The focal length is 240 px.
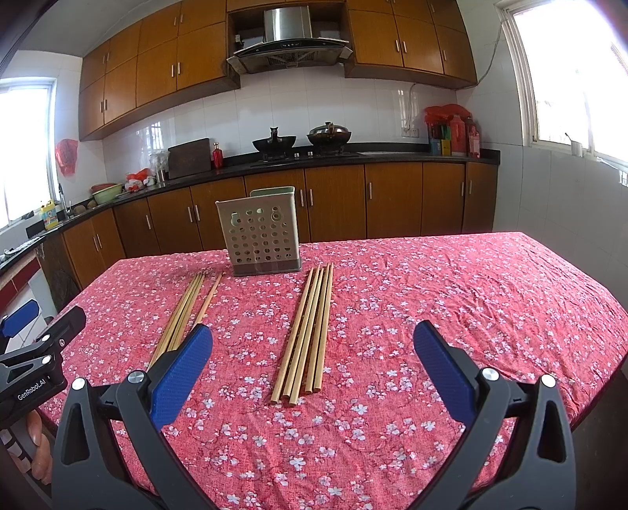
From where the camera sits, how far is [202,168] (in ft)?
5.906

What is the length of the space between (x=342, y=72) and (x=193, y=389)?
2.221 m

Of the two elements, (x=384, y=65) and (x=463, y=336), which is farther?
(x=384, y=65)

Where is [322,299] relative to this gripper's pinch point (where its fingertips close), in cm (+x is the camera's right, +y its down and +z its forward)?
(1.2, 2.6, 21.3)

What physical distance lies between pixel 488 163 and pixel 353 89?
4.123ft

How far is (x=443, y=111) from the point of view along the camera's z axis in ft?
5.218

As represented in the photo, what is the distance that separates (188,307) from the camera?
0.346m

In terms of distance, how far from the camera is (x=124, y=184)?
71.28 inches

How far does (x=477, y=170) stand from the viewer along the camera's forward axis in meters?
1.439

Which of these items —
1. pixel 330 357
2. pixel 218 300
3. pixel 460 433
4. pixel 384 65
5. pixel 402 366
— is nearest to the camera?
pixel 460 433

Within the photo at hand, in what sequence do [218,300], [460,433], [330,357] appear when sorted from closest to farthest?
[460,433] → [330,357] → [218,300]

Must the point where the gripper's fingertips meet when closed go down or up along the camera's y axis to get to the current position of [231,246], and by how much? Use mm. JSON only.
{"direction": "up", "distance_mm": 52}

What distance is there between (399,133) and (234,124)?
142.0 centimetres

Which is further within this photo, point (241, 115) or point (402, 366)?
point (241, 115)

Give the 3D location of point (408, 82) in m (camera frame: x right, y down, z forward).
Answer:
(0.853, -1.542, 1.644)

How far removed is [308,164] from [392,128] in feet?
3.296

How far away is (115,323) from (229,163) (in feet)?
5.969

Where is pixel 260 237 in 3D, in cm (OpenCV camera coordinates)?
(-8.9, -2.9, 40.5)

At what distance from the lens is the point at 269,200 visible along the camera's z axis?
14.75 inches

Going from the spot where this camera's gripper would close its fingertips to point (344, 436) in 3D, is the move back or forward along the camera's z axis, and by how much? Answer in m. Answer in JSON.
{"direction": "forward", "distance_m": 0.032}

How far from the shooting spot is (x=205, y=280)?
428 millimetres

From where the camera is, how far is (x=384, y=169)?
1434 millimetres

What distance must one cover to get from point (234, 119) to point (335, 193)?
112.7 cm

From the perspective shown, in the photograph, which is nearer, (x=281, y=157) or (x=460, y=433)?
(x=460, y=433)

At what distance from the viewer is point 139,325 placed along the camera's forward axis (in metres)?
0.302

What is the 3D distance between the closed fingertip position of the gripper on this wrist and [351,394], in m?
0.126

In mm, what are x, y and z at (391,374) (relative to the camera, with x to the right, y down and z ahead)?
(80, 122, 217)
